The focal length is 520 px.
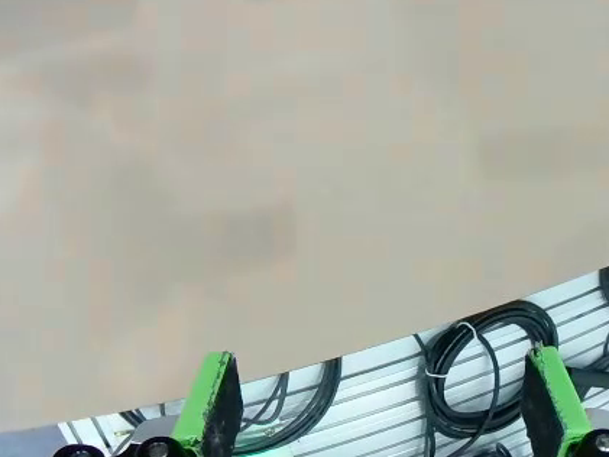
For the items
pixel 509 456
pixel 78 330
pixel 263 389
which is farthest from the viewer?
pixel 509 456

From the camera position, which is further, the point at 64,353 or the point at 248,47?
the point at 64,353

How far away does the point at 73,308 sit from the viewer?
316 millimetres

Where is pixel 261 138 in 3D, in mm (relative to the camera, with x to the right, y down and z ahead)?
(-26, -54, 308)

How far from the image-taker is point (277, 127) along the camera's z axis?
308 mm

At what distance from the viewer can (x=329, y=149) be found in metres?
0.317

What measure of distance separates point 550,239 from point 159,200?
0.284 meters

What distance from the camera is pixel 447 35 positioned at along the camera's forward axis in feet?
1.013

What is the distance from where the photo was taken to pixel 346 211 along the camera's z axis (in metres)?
0.331

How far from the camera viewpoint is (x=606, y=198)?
371 mm

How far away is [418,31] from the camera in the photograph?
30.5 centimetres

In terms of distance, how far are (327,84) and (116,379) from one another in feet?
0.789

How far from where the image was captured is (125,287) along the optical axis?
319mm

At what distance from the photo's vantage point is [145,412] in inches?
19.39

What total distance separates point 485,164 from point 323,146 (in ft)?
0.376

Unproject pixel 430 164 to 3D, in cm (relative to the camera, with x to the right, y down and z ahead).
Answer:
(8.2, -4.2, 33.3)

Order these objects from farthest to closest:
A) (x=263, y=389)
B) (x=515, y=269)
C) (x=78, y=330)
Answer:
(x=263, y=389) → (x=515, y=269) → (x=78, y=330)

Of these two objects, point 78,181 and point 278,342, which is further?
point 278,342

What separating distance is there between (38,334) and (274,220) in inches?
7.02

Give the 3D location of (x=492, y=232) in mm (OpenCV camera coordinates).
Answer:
(134, 3, 358)

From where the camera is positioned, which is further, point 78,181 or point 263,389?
point 263,389

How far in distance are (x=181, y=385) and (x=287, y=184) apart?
158 mm

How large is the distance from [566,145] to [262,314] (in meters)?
0.250
